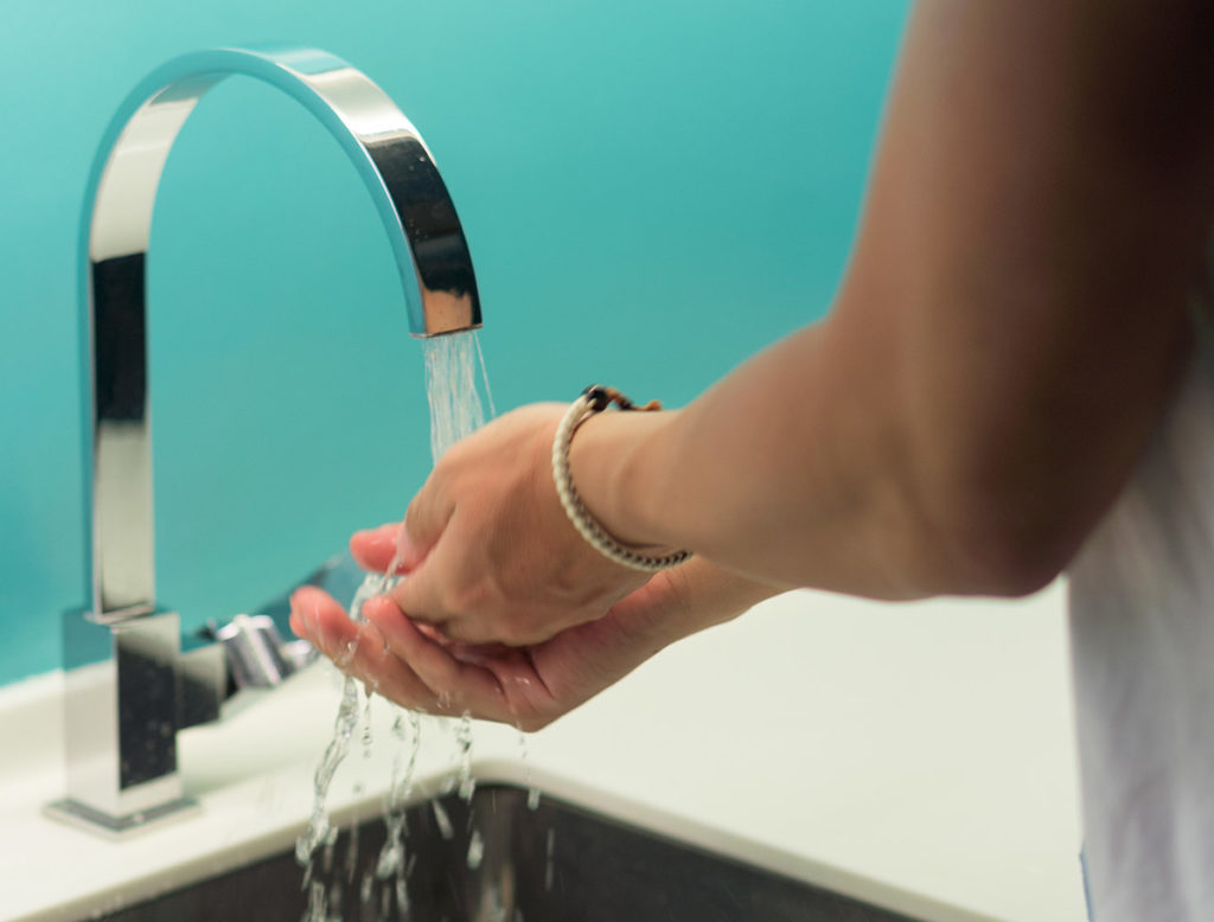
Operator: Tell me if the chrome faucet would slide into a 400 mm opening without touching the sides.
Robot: Yes
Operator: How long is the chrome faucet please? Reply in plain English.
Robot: About 358 mm.
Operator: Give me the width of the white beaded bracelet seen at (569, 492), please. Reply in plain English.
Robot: It's about 63 mm across.
